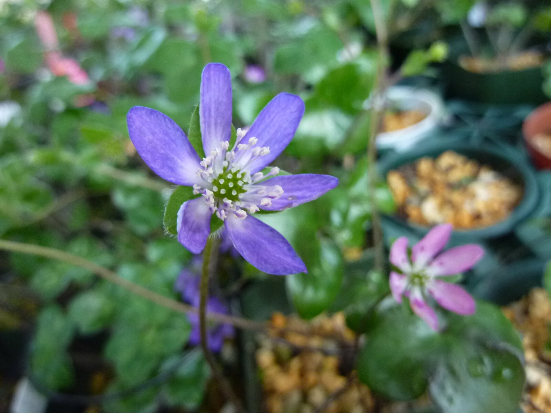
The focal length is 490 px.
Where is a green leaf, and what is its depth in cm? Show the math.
Location: (397, 356)
Edge pixels: (388, 398), (404, 309)
Span in the image = sqrt((404 - 388)**2 + (398 - 309)**2) = 90 px
Physical span ~ 2.5 cm
Depth = focal length * physical span / span in the image = 490 * 2.5 / 90 = 13.6 cm
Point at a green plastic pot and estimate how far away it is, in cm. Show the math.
Location: (484, 157)
Edge pixels: (378, 169), (539, 192)
Span in the image = sqrt((539 - 378)**2 + (192 - 169)**2) = 163 px
Physical span ~ 8.4 cm
Depth = focal length * physical span / span in the image = 490 * 8.4 / 163 = 25.3 cm
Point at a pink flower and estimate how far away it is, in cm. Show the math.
Location: (431, 273)
Edge pixels: (427, 233), (438, 329)
Span in the image = sqrt((438 - 427)**2 + (329 - 233)**2) = 97 px
Physical span ~ 2.5 cm
Depth = focal length * physical span / span in the image = 490 * 2.5 / 97 = 12.6 cm
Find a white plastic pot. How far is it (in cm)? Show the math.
Location: (419, 128)
Edge pixels: (391, 148), (429, 90)
Span in the image = sqrt((429 - 391)**2 + (148 - 90)**2) = 69 px
Physical span ~ 4.7 cm
Depth = focal length * physical span / span in the image = 490 * 4.7 / 69 = 33.4 cm
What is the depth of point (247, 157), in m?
0.117
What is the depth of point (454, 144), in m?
0.267
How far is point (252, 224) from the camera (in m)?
0.106
